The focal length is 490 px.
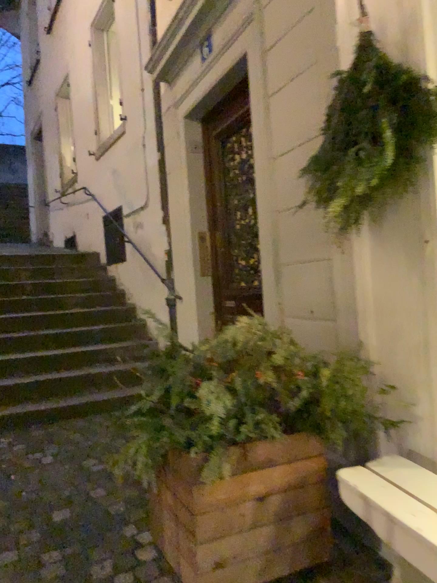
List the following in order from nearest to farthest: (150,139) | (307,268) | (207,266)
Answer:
(307,268)
(207,266)
(150,139)

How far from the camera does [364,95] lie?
5.40 feet

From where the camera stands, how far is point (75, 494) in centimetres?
247

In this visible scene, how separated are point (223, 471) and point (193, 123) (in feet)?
8.98

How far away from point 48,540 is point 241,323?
4.40 feet

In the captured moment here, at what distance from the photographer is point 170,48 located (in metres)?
3.34

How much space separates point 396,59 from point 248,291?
185 cm

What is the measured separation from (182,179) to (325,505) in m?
2.59

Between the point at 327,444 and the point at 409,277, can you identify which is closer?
the point at 409,277

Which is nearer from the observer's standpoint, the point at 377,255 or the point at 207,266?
the point at 377,255

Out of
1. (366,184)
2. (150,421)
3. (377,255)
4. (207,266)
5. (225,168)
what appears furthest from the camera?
(207,266)

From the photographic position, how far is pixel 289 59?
7.29 ft

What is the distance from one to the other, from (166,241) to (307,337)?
203 centimetres

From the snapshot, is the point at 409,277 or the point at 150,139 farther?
the point at 150,139

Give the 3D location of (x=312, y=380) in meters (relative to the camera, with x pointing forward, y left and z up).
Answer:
(1.71, -0.33, -0.33)

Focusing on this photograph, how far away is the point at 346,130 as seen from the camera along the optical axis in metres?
1.69

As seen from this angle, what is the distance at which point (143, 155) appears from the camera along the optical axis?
4453 mm

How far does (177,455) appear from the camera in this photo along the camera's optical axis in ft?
5.56

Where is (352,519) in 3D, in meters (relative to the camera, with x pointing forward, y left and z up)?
(1.96, -0.55, -0.95)

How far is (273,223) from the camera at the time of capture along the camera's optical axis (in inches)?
97.0

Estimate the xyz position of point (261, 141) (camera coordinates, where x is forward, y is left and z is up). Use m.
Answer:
(2.48, -0.23, 0.73)

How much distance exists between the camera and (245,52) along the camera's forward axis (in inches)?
102

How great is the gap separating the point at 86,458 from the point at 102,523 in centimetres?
75
